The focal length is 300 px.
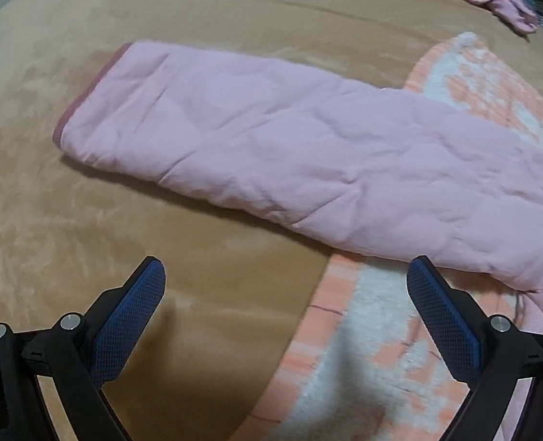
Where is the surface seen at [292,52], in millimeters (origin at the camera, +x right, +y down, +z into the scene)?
(23, -188, 296)

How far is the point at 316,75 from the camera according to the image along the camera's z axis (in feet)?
0.80

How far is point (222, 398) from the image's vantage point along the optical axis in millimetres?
149

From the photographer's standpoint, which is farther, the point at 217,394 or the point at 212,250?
the point at 212,250

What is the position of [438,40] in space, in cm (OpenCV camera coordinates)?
(28.5, -29.8, 37.7)

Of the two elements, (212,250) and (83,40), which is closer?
(212,250)

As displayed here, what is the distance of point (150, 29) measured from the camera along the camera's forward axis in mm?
295

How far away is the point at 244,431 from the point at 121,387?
77 millimetres

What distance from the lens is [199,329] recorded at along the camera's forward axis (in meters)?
0.17

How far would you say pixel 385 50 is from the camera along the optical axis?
32.8cm

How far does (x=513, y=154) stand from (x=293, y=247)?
240 millimetres

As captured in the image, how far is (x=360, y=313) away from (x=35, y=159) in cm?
29.0

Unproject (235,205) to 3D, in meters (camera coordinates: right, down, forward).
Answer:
(-0.024, -0.009, 0.193)

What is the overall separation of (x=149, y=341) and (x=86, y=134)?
15.6cm

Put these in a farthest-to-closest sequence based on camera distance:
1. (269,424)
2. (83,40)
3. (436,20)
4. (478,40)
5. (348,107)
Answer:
(436,20) → (478,40) → (83,40) → (348,107) → (269,424)

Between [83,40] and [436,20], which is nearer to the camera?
[83,40]

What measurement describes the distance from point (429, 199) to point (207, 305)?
0.16 m

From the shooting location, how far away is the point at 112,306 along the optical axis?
82 mm

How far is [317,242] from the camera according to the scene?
0.660ft

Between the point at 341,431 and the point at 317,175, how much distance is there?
16.5cm

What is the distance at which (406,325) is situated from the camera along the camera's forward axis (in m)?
0.18

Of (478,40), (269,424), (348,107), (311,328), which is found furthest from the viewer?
(478,40)

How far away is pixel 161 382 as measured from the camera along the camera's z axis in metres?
0.15
